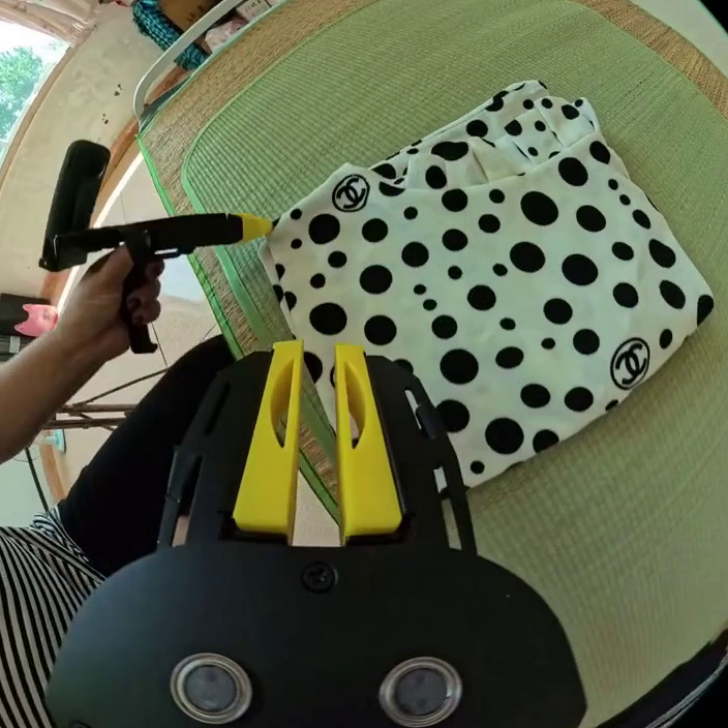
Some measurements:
1. What's the distance to the point at (369, 138) from the camera position? Round it.
about 10 inches
2. The point at (451, 249) — depth? Round it.
about 8 inches
3. Depth to the point at (449, 181), please. Round it.
about 8 inches
